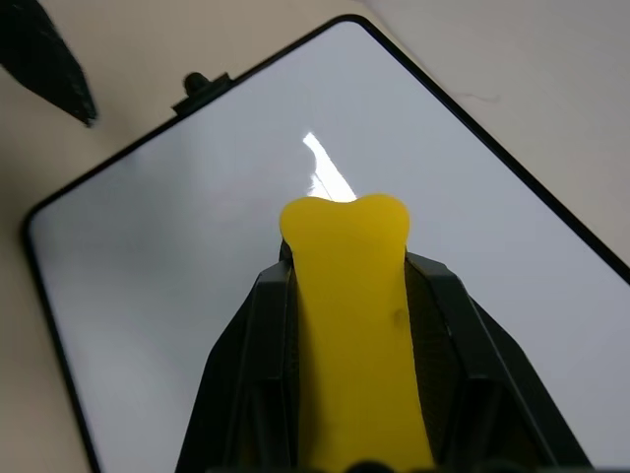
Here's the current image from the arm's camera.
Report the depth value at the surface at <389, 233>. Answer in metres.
0.097 m
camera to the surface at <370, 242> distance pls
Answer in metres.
0.096 m
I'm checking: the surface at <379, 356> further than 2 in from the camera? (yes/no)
yes
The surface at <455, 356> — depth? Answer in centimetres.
6.4 cm
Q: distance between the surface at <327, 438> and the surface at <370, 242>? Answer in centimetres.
4.5 cm
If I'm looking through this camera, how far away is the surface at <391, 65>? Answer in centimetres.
16.1 cm
